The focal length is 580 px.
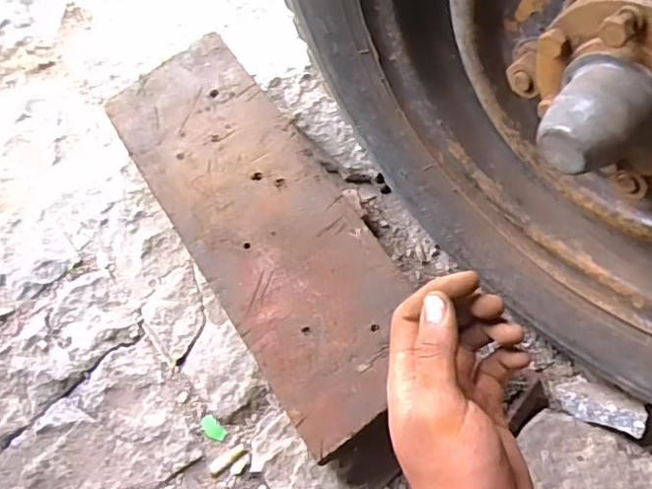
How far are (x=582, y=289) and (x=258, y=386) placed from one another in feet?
1.04

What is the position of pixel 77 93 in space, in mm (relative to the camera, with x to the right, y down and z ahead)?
(-323, -197, 758)

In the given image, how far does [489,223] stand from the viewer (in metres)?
0.54

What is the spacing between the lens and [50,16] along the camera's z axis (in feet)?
2.70

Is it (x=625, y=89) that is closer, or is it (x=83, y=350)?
(x=625, y=89)

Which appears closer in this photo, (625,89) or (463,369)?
(625,89)

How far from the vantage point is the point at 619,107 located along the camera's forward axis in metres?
0.29

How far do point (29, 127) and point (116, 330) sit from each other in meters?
0.31

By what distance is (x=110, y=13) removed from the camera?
0.83 m

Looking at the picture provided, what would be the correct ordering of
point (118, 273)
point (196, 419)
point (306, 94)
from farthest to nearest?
point (306, 94), point (118, 273), point (196, 419)

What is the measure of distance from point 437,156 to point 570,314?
0.603 ft

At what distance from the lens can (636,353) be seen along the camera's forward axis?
480 mm

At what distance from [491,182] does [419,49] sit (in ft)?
0.44

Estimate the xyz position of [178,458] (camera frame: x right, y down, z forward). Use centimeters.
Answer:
(-14.2, 20.6, 56.0)

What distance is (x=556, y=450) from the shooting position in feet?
1.82

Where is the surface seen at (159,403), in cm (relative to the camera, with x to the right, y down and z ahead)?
(-16.7, 16.0, 58.5)

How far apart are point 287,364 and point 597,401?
0.31m

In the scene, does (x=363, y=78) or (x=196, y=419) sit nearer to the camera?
(x=363, y=78)

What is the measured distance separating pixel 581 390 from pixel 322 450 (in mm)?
277

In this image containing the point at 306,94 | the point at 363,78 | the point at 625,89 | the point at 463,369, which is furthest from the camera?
the point at 306,94

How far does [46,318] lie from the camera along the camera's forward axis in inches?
24.16

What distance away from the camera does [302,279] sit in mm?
543

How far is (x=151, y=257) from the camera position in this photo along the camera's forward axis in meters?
0.65
